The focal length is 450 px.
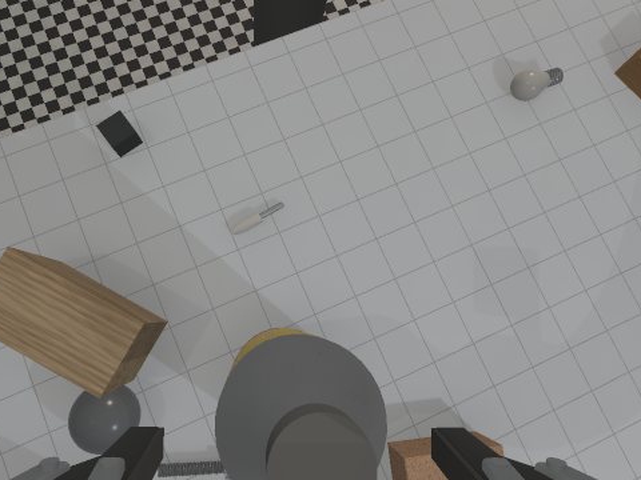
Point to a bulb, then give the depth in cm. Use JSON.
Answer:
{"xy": [534, 83], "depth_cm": 32.9}

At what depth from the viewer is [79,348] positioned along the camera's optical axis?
21.5cm

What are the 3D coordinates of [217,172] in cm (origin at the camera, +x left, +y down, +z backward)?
(7.2, -4.7, -30.7)

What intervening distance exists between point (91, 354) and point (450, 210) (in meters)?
0.25

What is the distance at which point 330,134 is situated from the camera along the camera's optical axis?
324mm

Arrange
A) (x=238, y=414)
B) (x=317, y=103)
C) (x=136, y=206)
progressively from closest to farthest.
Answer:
(x=238, y=414) < (x=136, y=206) < (x=317, y=103)

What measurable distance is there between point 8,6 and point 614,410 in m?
1.44

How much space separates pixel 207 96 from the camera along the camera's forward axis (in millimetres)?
315

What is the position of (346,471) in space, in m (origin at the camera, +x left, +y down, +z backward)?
(-0.007, 0.063, -0.122)

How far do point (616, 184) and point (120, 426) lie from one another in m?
0.37

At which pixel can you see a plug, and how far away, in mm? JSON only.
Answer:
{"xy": [254, 219], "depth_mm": 297}

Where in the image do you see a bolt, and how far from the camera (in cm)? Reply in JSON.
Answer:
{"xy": [191, 468], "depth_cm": 26.4}

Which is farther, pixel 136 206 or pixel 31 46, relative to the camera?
pixel 31 46

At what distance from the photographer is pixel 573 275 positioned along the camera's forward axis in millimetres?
332

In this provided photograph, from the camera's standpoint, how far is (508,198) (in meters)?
0.34

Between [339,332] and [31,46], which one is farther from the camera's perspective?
[31,46]

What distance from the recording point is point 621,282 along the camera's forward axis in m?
0.34

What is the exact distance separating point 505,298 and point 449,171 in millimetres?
97

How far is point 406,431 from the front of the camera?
297 millimetres

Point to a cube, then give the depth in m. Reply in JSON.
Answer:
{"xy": [119, 134], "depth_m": 0.282}

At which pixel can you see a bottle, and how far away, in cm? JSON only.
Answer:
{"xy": [307, 428], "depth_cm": 12.2}

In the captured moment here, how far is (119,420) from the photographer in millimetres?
239

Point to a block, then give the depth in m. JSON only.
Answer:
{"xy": [64, 322], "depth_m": 0.216}
